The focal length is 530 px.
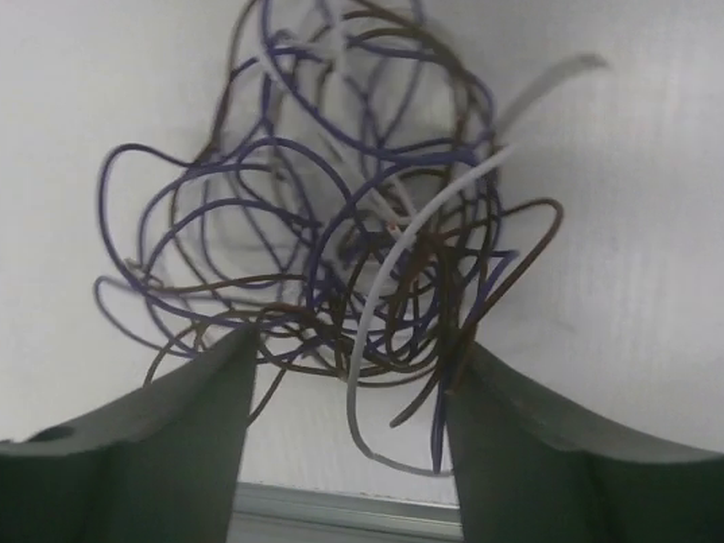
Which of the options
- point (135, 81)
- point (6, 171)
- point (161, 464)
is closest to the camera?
point (161, 464)

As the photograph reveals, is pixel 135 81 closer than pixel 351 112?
No

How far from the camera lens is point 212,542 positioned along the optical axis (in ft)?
0.34

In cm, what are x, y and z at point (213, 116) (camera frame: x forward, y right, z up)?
(18.7, -5.3, 5.6)

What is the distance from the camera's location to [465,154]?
166 millimetres

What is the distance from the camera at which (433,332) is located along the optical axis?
0.17m

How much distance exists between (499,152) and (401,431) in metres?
0.11

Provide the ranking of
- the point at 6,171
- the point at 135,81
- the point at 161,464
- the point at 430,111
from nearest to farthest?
the point at 161,464, the point at 430,111, the point at 135,81, the point at 6,171

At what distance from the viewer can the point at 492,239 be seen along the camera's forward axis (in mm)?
167

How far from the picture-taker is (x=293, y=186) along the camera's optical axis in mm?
182

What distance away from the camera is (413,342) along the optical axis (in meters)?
0.17

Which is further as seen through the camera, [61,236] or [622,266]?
[61,236]

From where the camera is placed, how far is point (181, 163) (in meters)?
0.20

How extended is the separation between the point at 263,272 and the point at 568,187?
111mm

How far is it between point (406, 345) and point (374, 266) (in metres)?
0.03

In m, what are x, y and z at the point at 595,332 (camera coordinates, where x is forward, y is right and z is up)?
(0.178, 0.079, -0.020)

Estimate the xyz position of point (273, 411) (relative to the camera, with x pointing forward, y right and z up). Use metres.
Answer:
(0.222, -0.038, -0.059)

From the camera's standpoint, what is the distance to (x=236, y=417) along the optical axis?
125 mm

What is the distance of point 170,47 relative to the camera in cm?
18.3

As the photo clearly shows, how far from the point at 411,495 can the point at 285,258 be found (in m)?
0.11

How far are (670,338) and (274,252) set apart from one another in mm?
138

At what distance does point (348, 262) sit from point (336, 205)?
0.77 inches
